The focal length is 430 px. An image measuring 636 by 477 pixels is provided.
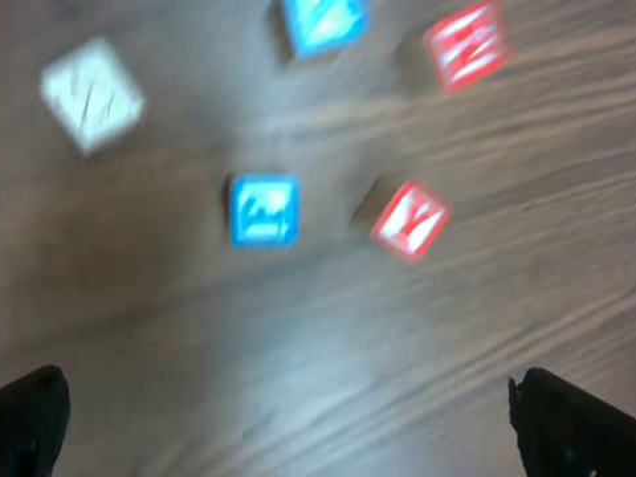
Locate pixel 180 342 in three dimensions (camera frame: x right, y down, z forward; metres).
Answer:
(-0.077, 0.058, 0.234)

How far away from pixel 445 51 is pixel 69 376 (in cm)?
25.3

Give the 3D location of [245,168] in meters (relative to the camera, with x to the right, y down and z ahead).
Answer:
(-0.038, -0.036, 0.220)

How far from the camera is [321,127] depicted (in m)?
0.224

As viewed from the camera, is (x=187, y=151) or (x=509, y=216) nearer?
(x=187, y=151)

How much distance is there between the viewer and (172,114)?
0.206m

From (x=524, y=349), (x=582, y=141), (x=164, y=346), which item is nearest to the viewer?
(x=164, y=346)

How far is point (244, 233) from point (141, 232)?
0.060 meters

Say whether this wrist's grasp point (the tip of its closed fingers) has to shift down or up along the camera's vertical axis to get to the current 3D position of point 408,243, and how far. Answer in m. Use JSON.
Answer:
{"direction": "up", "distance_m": 0.032}

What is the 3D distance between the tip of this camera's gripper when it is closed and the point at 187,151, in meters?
0.151

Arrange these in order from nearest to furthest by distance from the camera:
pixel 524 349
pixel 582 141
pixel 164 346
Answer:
pixel 164 346
pixel 582 141
pixel 524 349

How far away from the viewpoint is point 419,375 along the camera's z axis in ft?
0.898

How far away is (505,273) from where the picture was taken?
26.9cm

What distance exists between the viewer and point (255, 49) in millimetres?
208

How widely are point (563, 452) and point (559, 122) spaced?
0.221m

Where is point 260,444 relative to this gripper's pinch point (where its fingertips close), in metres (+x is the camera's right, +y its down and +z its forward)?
(-0.028, 0.092, 0.166)

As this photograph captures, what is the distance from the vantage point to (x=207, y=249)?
0.739ft

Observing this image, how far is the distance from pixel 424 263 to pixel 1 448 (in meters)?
0.220

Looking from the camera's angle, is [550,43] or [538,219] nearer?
[550,43]

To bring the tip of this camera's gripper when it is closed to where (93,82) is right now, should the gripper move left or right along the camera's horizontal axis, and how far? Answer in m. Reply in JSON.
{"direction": "left", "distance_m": 0.084}

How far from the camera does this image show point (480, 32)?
0.653 feet

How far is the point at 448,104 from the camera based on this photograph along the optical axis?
236 millimetres

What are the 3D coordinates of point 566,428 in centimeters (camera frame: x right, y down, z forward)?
(4.4, 3.4, 8.0)

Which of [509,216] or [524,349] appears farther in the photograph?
[524,349]

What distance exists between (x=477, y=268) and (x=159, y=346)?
0.623 feet

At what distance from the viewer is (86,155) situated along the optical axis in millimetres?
201

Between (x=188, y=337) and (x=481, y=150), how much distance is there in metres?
0.193
